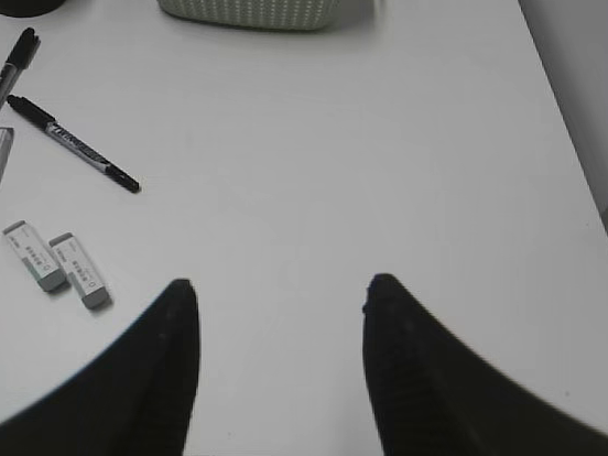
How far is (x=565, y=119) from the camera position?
497 millimetres

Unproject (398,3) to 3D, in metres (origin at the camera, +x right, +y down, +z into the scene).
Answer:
(0.095, -0.226, 0.541)

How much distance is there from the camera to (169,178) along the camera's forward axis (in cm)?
40.3

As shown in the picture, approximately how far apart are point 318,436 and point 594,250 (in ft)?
0.800

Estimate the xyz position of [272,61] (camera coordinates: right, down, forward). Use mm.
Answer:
(-28, -150, 481)

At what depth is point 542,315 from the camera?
373 millimetres

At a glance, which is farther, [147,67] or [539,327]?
[147,67]

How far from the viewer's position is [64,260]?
1.150 ft

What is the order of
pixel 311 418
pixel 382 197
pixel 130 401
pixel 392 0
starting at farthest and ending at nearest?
pixel 392 0
pixel 382 197
pixel 311 418
pixel 130 401

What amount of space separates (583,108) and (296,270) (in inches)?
12.20

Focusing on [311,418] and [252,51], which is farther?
[252,51]

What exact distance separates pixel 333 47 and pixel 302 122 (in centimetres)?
10.1

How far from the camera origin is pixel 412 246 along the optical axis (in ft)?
1.285

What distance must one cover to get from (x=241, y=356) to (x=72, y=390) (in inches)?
10.54

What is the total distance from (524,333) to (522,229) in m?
0.082

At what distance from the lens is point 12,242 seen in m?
0.354

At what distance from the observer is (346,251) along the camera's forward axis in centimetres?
38.5

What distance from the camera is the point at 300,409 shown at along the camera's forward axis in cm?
32.6

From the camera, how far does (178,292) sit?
0.109m

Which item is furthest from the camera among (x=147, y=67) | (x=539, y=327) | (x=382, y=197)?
(x=147, y=67)

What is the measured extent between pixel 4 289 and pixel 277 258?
17.6 cm

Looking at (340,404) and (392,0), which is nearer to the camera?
(340,404)

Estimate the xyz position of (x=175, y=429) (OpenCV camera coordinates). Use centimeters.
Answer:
(-2.3, 3.6, 9.9)
